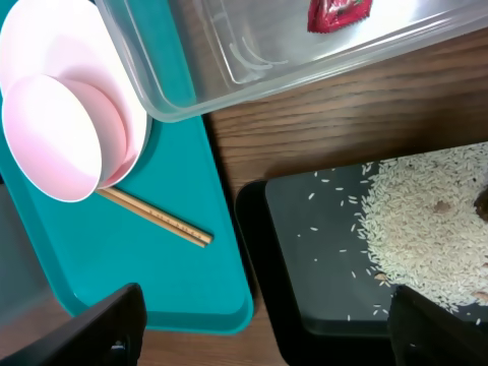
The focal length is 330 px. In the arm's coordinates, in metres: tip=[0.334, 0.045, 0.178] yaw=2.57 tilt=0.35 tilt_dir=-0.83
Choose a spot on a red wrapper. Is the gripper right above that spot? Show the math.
Red wrapper: at (334, 14)
Spot straight below the gripper: (346, 152)
Error right in the picture ≈ -0.012 m
Error up in the picture ≈ 0.097 m
Picture right, in the arm's axes = (cos(yaw), sin(yaw)) = (cos(2.57), sin(2.57)) = (-0.841, 0.541)
Picture up, in the arm's axes = (-sin(yaw), cos(yaw)) = (-0.541, -0.841)
Move = error right * picture right + error up * picture up = -0.012 * (-0.841, 0.541) + 0.097 * (-0.541, -0.841) = (-0.042, -0.088) m
New position = tip + move = (0.334, 0.045) + (-0.042, -0.088) = (0.292, -0.043) m
Length of the move = sqrt((-0.042)^2 + (-0.088)^2) = 0.098 m
Lined up (within 0.02 m)? 0.098 >= 0.02, so no
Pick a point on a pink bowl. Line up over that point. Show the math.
Pink bowl: at (63, 127)
Spot straight below the gripper: (346, 152)
Error right in the picture ≈ -0.291 m
Error up in the picture ≈ 0.004 m
Picture right, in the arm's axes = (cos(yaw), sin(yaw)) = (cos(2.57), sin(2.57)) = (-0.841, 0.541)
Picture up, in the arm's axes = (-sin(yaw), cos(yaw)) = (-0.541, -0.841)
Move = error right * picture right + error up * picture up = -0.291 * (-0.841, 0.541) + 0.004 * (-0.541, -0.841) = (0.243, -0.161) m
New position = tip + move = (0.334, 0.045) + (0.243, -0.161) = (0.577, -0.116) m
Length of the move = sqrt(0.243^2 + (-0.161)^2) = 0.291 m
Lined up before moving (within 0.02 m)? 0.291 >= 0.02, so no
